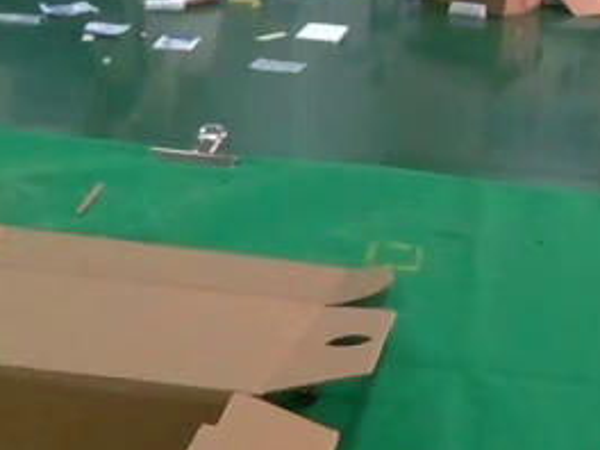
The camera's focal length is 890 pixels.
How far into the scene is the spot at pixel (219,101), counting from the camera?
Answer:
3.170 meters
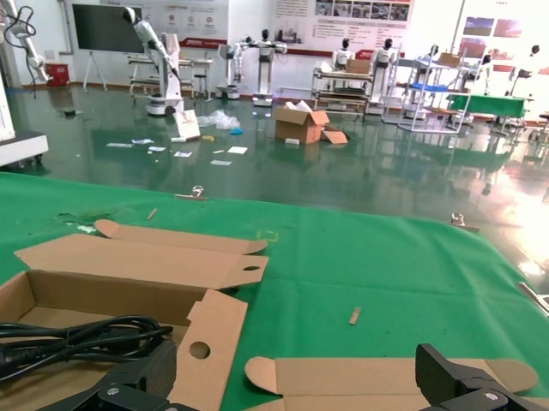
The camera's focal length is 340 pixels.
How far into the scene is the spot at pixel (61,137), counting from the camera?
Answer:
3.848 meters
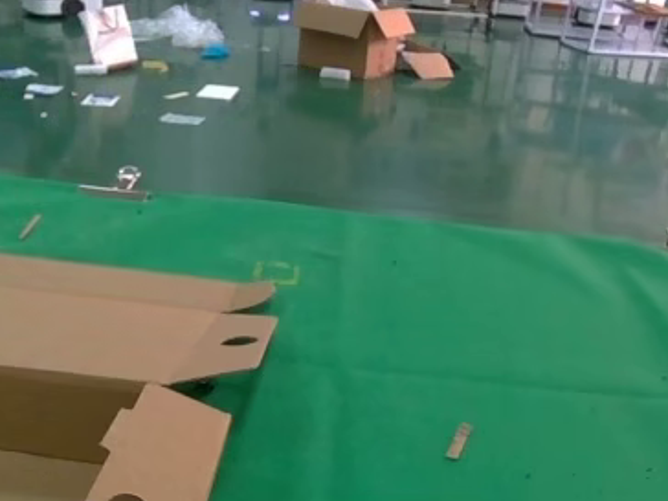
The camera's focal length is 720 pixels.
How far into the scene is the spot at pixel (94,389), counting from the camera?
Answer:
0.398 meters
